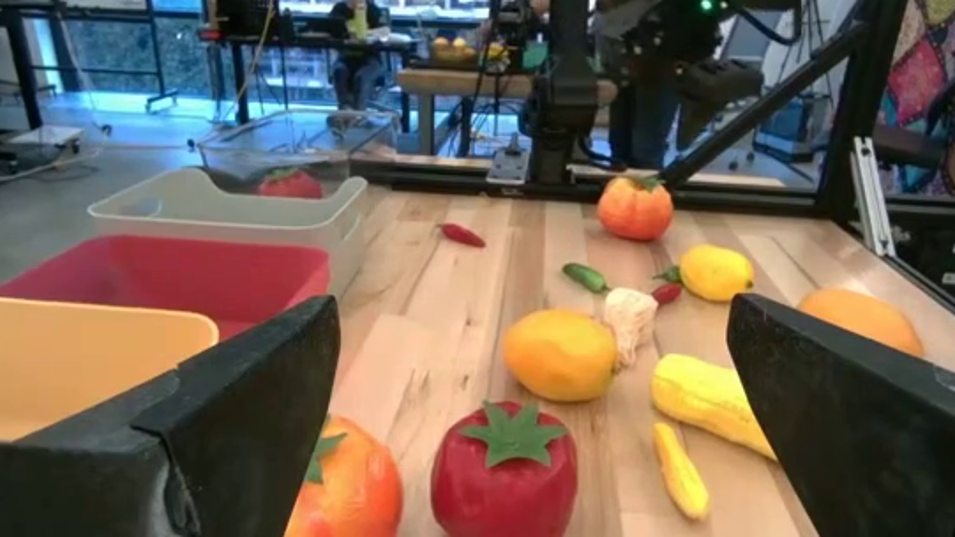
Am I, at my fingertips, closer than 0.35 metres to the red tomato located at x=509, y=500? Yes
